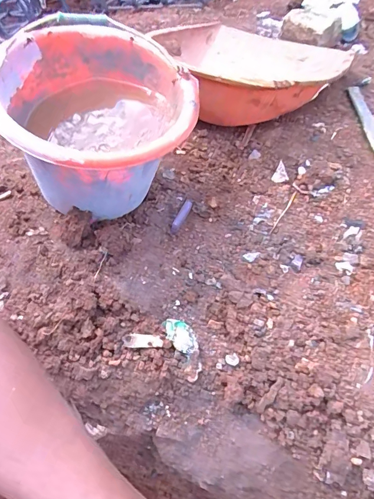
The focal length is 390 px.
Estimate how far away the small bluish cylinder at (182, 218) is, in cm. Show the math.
Edge pixels: (191, 200), (171, 233)
Real span ≈ 6.3 cm
Span in pixels = sqrt((191 - 171)^2 + (233 - 200)^2) = 39 px
Depth = focal length * real span / span in pixels = 390 * 6.3 / 39 = 63.0 cm
